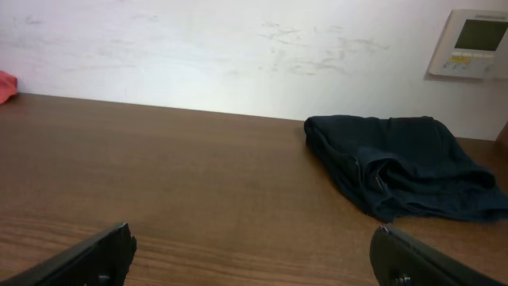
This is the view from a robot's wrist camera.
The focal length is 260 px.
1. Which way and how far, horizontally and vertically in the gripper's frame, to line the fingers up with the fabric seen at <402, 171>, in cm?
right 21.7 centimetres, down 12.1 centimetres
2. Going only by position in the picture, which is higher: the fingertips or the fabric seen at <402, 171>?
the fabric seen at <402, 171>
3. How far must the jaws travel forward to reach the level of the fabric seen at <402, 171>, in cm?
24.9 centimetres
